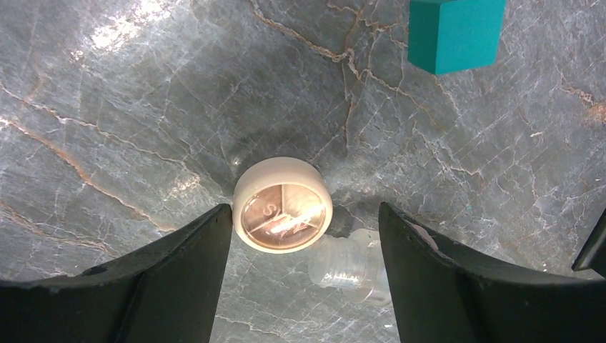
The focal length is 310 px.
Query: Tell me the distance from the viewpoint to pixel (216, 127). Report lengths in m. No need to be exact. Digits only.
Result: 0.14
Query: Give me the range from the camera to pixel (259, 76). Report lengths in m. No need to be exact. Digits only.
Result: 0.13
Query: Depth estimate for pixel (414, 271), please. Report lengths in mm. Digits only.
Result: 99
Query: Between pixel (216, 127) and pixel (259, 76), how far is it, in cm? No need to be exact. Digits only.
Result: 3
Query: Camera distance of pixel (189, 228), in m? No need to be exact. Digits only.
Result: 0.11
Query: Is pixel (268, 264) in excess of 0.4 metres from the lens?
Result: no
